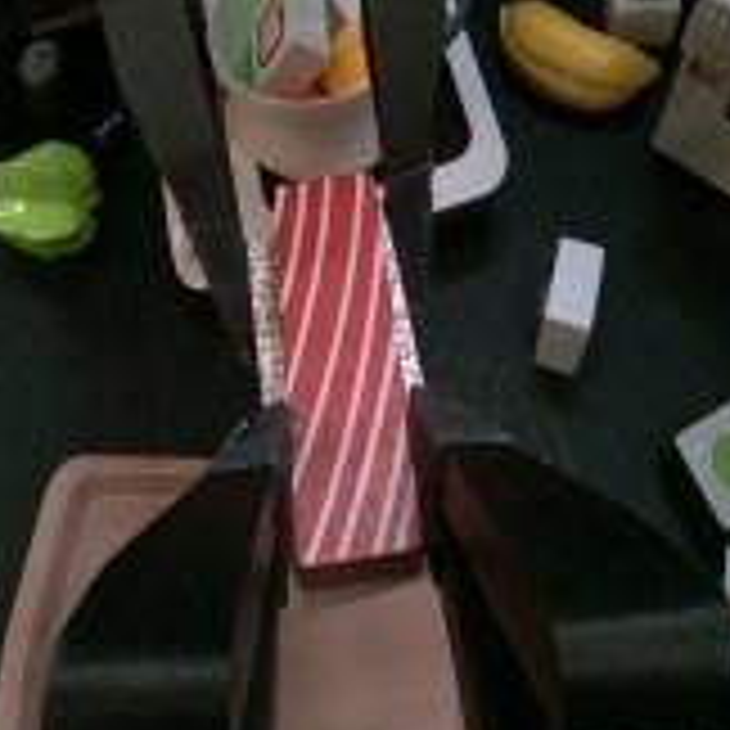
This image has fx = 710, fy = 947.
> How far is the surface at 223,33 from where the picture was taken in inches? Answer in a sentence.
From the lens, the surface at 223,33 is about 15.1 inches away.
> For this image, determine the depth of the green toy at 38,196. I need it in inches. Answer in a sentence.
Seen from the camera, the green toy at 38,196 lies at a depth of 16.3 inches.
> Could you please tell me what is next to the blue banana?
The banana is actually yellow, and there is a whitish object near it.
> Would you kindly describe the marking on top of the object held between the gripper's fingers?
Its red top has curved, pale stripes running across it.
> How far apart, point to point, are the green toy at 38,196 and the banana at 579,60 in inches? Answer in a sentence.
The straight-line distance between the green toy at 38,196 and the banana at 579,60 is 13.1 inches.
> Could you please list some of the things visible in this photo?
Banana, striped block, white container, trays, green object, white block
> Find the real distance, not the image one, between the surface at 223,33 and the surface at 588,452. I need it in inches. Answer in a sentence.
The vector from the surface at 223,33 to the surface at 588,452 has a length of 10.1 inches.
